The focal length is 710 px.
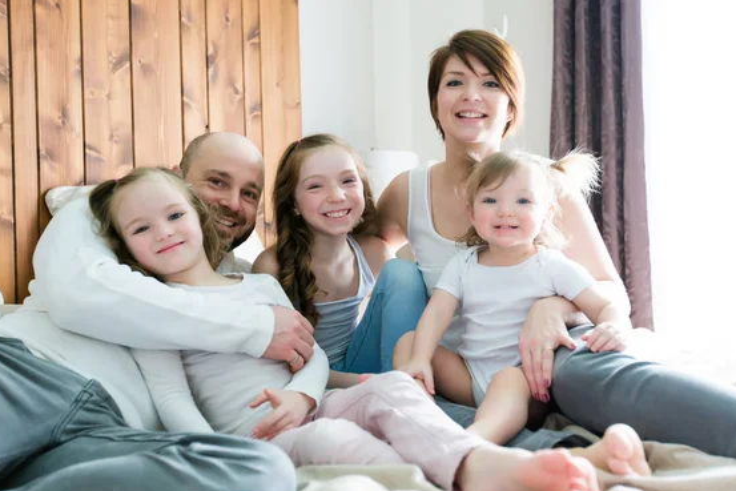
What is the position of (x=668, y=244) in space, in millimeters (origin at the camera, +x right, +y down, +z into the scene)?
(1357, -6, 3228)

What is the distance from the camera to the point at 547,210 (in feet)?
5.23

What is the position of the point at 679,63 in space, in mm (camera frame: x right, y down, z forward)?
(1402, -821, 3229)

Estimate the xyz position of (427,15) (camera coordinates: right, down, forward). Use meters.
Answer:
(0.35, -1.36, 4.22)

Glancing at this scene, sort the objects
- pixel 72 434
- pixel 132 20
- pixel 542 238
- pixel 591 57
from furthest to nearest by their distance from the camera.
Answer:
pixel 591 57, pixel 132 20, pixel 542 238, pixel 72 434

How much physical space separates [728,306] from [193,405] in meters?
2.57

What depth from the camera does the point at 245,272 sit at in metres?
1.76

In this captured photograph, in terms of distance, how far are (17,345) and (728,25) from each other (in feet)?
10.0

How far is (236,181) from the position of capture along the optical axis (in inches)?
68.8

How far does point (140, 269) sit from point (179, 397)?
32cm

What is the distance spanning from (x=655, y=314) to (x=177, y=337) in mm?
2589

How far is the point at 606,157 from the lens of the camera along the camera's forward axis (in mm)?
3358

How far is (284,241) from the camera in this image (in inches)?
70.7

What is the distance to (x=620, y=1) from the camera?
3.36m

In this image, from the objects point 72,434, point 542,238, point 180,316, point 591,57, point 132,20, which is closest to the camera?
point 72,434

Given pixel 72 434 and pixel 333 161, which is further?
pixel 333 161

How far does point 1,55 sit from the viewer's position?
2.34 meters

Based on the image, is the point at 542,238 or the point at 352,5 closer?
the point at 542,238

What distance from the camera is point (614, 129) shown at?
3347 mm

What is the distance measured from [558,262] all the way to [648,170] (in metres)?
2.07

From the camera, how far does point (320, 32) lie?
3815mm

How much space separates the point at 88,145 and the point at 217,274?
1.35 meters

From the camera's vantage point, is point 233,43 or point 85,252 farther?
point 233,43
